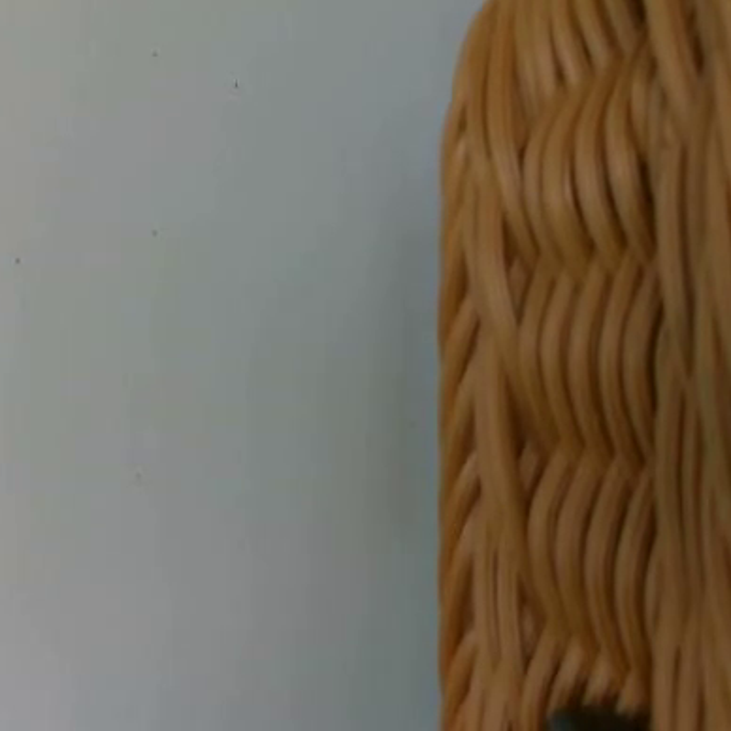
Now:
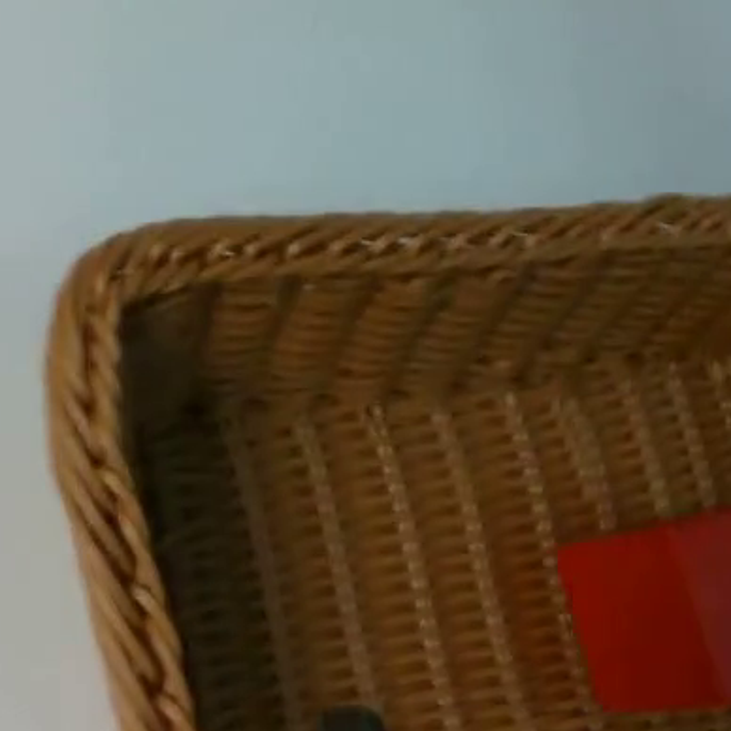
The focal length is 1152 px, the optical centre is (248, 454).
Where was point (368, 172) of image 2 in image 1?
out of view
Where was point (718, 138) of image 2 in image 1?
out of view
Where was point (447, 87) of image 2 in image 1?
out of view
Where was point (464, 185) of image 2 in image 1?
out of view
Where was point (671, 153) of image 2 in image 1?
out of view
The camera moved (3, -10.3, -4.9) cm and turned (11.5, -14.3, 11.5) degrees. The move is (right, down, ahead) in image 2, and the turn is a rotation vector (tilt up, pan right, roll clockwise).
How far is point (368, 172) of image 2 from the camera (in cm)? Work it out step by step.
Match in image 1: out of view, so can't triangulate
Depth ≈ 36.2 cm
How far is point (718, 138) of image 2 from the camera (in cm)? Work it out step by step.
Match in image 1: out of view, so can't triangulate
Depth ≈ 42.6 cm
